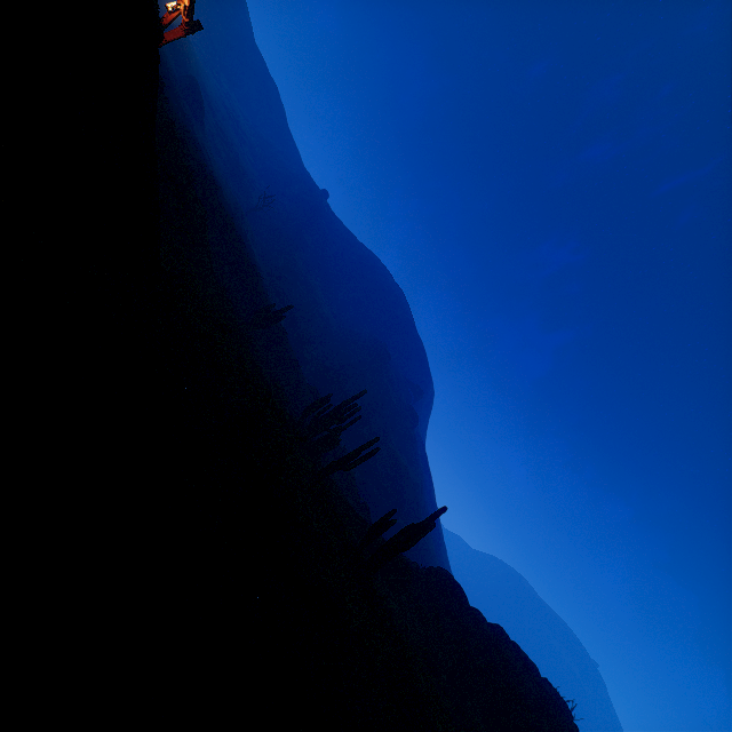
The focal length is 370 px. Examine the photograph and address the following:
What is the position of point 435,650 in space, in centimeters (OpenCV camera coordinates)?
(357, 1468, 1891)

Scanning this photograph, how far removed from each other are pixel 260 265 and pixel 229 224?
78.4 ft

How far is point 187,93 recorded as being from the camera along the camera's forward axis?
49094 millimetres

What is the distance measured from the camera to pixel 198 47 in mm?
77750

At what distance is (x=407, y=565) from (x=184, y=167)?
2374cm

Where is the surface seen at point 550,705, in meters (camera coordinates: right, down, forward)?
(9.83, 18.04, 19.47)

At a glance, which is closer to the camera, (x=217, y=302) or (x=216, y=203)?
(x=217, y=302)

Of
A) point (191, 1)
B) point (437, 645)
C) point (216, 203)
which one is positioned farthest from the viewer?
point (216, 203)

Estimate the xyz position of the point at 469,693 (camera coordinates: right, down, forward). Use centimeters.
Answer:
(488, 1544, 1725)

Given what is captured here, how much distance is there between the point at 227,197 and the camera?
1923 inches

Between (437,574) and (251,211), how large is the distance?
201 feet

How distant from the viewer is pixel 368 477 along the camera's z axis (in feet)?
173

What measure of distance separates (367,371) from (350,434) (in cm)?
1552

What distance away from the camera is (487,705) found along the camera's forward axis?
1728 centimetres

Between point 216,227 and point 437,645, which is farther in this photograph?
point 216,227

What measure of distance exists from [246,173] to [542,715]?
85.8 metres

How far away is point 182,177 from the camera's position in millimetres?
17094

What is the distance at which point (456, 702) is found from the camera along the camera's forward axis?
1584 centimetres

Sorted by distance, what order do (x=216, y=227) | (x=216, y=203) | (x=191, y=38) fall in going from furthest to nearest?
(x=191, y=38)
(x=216, y=203)
(x=216, y=227)

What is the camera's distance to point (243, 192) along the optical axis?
68250 millimetres

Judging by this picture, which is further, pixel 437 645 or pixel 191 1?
pixel 437 645

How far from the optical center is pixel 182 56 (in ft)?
174

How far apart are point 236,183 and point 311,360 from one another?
37603mm
